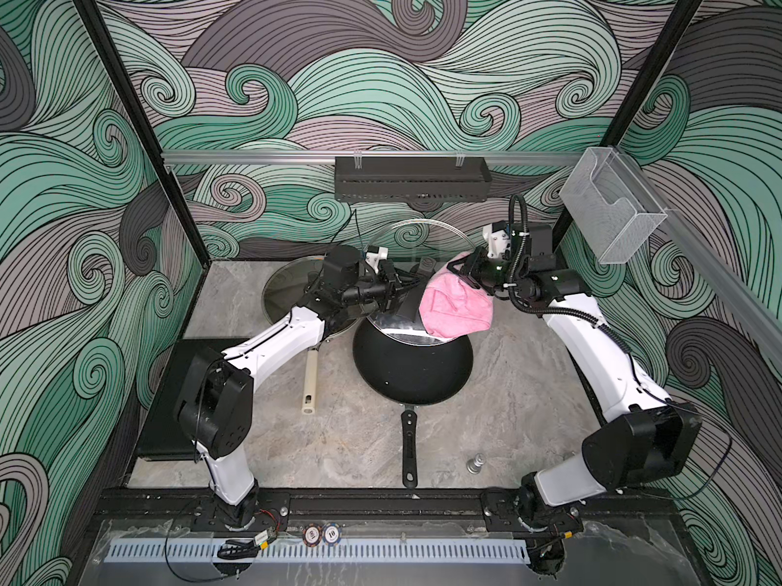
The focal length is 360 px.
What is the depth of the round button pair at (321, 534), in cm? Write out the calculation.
True size ≈ 8.1 cm
Edges: (301, 534), (341, 534)
Apparent size = 341 - 301 = 40 px
Depth = focal length × true size / apparent size = 360 × 8.1 / 40 = 72.9 cm
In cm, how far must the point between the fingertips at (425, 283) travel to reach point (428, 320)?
8.3
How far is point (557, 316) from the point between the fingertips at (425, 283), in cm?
27.7
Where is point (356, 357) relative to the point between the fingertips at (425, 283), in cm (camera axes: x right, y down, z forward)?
-14.8, 18.6, 15.1
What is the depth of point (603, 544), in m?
0.714
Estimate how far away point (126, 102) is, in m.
0.847
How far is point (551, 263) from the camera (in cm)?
60.1
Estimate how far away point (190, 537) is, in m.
0.722
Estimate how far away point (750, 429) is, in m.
0.619
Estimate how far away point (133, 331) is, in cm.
89.2
